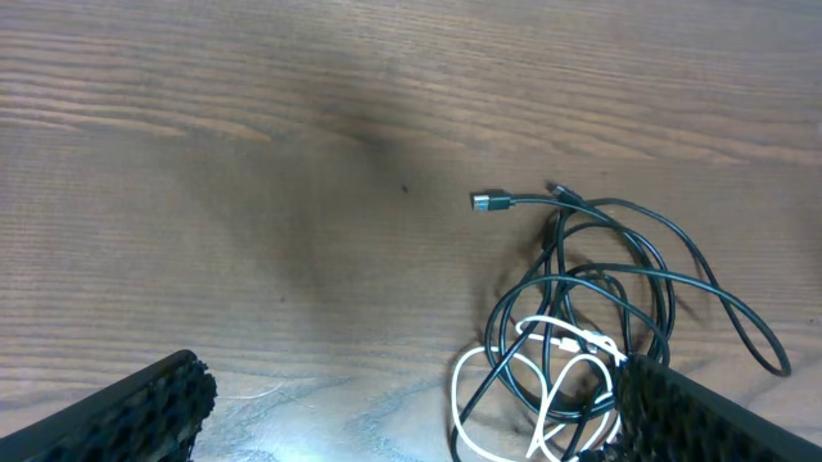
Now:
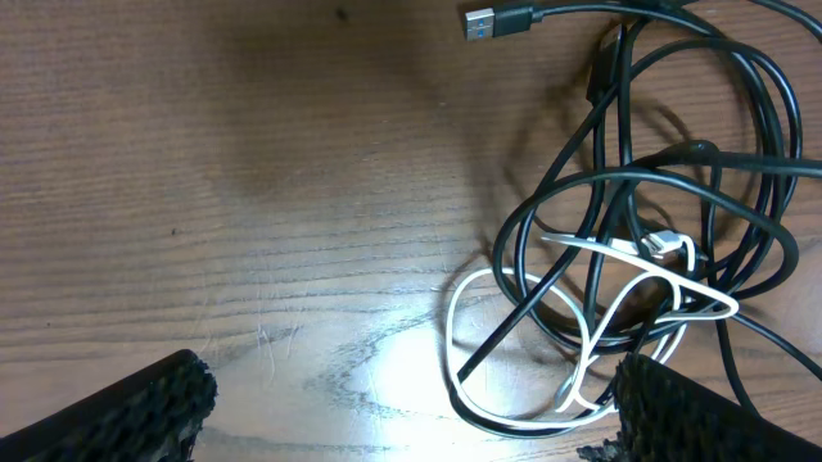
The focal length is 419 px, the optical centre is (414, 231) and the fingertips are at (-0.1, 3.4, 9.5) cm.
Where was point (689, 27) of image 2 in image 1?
[597, 217]
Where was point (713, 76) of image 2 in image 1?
[617, 246]
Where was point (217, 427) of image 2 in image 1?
[273, 453]
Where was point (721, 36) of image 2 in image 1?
[615, 223]
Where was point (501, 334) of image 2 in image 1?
[486, 384]
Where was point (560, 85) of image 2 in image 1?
[527, 241]
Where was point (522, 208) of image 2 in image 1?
[503, 299]
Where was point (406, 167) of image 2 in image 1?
[432, 277]
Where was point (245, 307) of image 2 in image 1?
[316, 358]
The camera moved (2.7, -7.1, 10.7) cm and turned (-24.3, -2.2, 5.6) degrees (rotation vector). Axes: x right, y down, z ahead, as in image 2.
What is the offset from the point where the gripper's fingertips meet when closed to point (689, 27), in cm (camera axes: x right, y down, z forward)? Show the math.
Match in image 1: (597, 217)
Lens distortion: small
Corrected for the turn = (597, 217) rotated by (24.3, 2.2, -5.6) degrees = (629, 0)
Disparity in x = 629 - 689 = -60 px
Pixels from centre = 629 - 414 = 215 px
Depth = (focal length × move right - pixels from centre × move ahead) / disparity = (419 × 2.7 - 215 × 10.7) / (-60) = (1131.3 - 2300.5) / (-60) = -1169.2 / (-60) = 19.5 cm
Right of the camera ≈ 13.0 cm
Down from the camera ≈ -9.7 cm
From the fingertips = (right, down, depth) - fingertips = (13.0, -9.7, 19.5) - (-0.1, 3.4, 9.5) = (13.1, -13.1, 10.0) cm
If I closed now, would that point be between the fingertips? no
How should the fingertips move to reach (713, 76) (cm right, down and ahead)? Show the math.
Match in image 1: (617, 246)
Lens distortion: small
Corrected for the turn = (617, 246) rotated by (24.3, 2.2, -5.6) degrees = (649, 34)
Disparity in x = 649 - 713 = -64 px
Pixels from centre = 649 - 414 = 235 px
Depth = (focal length × move right - pixels from centre × move ahead) / disparity = (419 × 2.7 - 235 × 10.7) / (-64) = (1131.3 - 2514.5) / (-64) = -1383.2 / (-64) = 21.6 cm
Right of the camera ≈ 15.7 cm
Down from the camera ≈ -8.2 cm
From the fingertips = (right, down, depth) - fingertips = (15.7, -8.2, 21.6) - (-0.1, 3.4, 9.5) = (15.8, -11.6, 12.1) cm
If I closed now, would that point be between the fingertips? no
